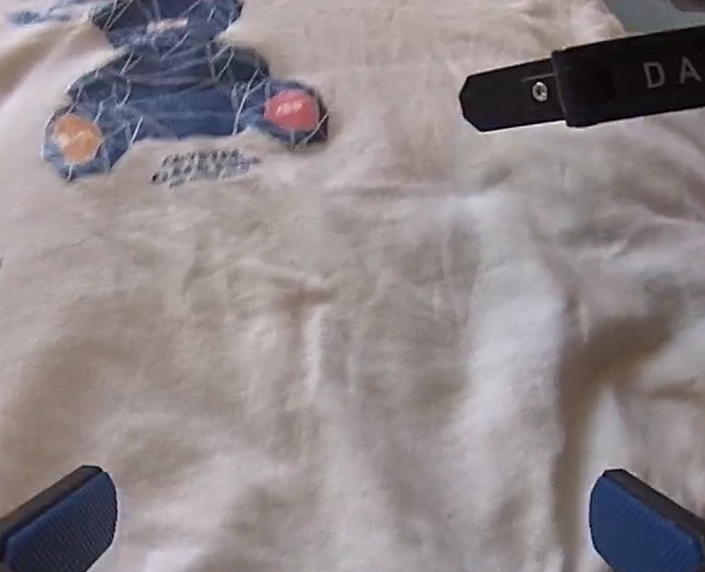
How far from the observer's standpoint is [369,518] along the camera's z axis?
168 mm

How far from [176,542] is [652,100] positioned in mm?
154

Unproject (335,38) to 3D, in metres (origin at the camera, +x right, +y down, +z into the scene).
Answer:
(-0.007, -0.104, 0.294)

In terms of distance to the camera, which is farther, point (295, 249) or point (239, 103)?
point (239, 103)

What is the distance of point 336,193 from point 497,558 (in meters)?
0.126

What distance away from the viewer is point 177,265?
0.211 meters

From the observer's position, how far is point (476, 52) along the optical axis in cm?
30.1

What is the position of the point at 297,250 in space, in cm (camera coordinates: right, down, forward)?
(-1.7, -1.1, 21.9)

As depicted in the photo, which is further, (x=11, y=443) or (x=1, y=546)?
(x=11, y=443)

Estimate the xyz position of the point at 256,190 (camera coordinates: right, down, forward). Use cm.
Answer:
(-3.1, -3.1, 23.2)

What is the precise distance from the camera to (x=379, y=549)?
0.533ft

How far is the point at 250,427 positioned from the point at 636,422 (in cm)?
10.8

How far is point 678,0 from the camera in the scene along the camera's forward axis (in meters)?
0.365

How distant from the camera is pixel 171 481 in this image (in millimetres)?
172

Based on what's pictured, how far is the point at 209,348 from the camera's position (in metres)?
0.196

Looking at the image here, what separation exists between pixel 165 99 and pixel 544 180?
0.466 feet

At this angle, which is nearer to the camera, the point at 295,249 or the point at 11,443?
the point at 11,443

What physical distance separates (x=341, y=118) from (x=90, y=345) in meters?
0.125

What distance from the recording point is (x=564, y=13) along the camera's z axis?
331mm

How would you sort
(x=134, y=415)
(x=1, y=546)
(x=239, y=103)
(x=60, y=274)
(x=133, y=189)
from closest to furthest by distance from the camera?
(x=1, y=546) → (x=134, y=415) → (x=60, y=274) → (x=133, y=189) → (x=239, y=103)

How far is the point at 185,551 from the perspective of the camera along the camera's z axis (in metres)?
0.161

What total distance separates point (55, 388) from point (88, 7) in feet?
0.648

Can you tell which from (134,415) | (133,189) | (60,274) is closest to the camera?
(134,415)
